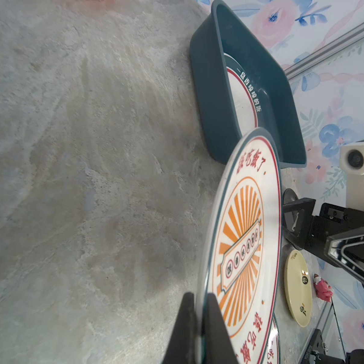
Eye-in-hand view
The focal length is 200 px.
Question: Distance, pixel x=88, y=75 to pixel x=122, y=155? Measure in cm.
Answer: 8.2

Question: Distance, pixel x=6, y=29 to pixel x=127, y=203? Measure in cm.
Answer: 16.3

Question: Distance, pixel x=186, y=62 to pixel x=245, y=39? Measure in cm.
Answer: 14.7

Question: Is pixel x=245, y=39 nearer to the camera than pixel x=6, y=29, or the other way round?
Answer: pixel x=6, y=29

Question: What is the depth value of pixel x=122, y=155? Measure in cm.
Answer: 22.5

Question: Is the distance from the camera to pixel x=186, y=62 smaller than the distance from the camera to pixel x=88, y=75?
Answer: no

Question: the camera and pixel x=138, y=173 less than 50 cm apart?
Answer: yes

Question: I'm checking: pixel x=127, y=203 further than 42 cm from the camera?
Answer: no

